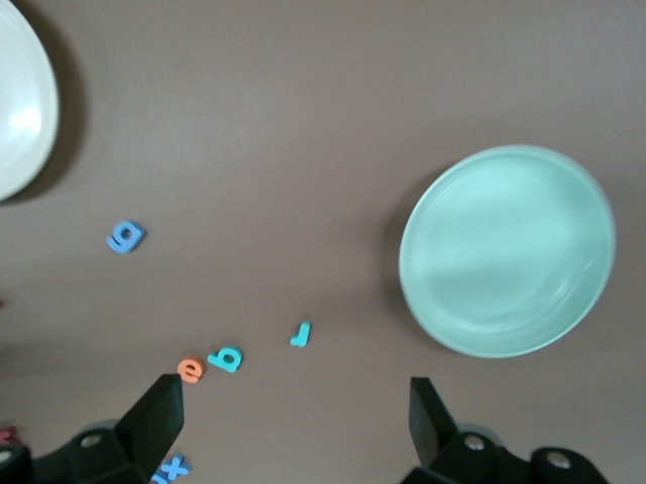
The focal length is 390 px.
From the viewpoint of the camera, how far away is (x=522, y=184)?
366 mm

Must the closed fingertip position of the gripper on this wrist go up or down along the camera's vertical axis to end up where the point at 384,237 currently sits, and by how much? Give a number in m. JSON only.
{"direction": "up", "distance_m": 0.066}

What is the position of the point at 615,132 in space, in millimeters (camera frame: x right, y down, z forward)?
(270, -104, 361)

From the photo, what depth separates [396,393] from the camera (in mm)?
414

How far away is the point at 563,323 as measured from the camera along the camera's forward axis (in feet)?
1.232

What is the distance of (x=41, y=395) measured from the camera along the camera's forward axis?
1.371 feet

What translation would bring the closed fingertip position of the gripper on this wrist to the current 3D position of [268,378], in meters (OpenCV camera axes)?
(-0.049, 0.083, 0.248)

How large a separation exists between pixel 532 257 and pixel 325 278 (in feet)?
0.669

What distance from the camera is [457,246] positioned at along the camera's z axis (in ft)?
1.241

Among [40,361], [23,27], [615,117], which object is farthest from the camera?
[40,361]

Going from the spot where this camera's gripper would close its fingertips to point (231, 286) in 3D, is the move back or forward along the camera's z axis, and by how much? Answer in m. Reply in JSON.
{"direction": "forward", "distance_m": 0.228}

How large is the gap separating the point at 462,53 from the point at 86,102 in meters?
0.347

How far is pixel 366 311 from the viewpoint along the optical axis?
1.299ft

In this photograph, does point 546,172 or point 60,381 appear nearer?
point 546,172

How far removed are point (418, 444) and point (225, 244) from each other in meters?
0.289

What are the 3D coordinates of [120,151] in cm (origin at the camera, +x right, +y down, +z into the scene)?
(-19.4, -8.7, 36.7)

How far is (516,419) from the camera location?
1.375 ft

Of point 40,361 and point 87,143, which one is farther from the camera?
point 40,361

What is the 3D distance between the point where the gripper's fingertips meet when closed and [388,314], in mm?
245

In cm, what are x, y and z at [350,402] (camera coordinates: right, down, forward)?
(2.7, 17.1, 41.7)

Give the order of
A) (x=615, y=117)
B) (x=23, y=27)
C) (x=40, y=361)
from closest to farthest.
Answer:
(x=23, y=27) → (x=615, y=117) → (x=40, y=361)

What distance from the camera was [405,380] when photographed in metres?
0.411

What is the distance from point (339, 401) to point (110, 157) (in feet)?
1.105

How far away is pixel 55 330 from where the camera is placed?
0.403m

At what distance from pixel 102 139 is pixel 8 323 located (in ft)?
0.719

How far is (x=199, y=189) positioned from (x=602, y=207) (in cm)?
37.2

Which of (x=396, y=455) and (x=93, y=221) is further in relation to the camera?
(x=396, y=455)
